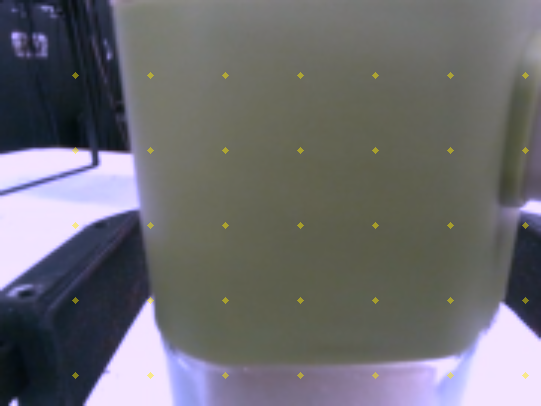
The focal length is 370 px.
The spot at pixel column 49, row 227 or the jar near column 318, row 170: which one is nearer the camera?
Pretty sure it's the jar near column 318, row 170.
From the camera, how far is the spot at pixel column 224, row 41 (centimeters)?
Estimated at 4.0 centimetres.
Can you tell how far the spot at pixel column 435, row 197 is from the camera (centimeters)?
Roughly 3.8 centimetres from the viewpoint.
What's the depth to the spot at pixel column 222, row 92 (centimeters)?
Roughly 3.7 centimetres from the viewpoint.
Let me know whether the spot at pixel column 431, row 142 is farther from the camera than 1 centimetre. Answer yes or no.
yes
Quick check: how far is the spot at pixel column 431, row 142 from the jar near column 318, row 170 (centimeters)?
~1.2 centimetres
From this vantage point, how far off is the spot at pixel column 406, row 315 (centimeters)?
Roughly 4.3 centimetres from the viewpoint.
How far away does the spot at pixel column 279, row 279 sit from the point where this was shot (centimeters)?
That's 4.3 centimetres.
